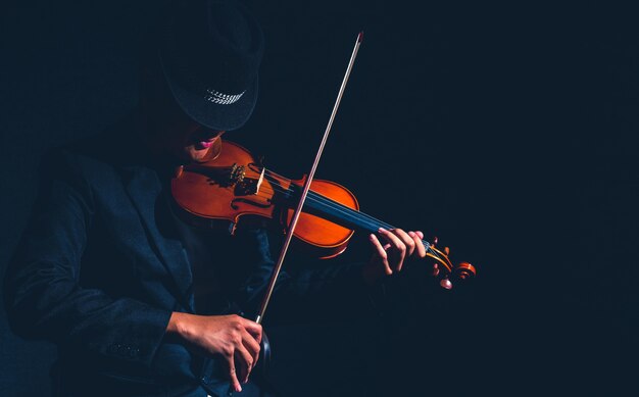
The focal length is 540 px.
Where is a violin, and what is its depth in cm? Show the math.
Location: (278, 202)
Edge pixels: (177, 171), (474, 266)
Apparent size = √((474 - 177)² + (266 - 171)²) = 312 px
Actual size ≈ 62.5 cm
Depth = focal length · actual size / apparent size = 540 · 62.5 / 312 = 108.2 cm
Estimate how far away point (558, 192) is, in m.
1.142
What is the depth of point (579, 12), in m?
1.098
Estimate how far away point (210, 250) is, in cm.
112.5
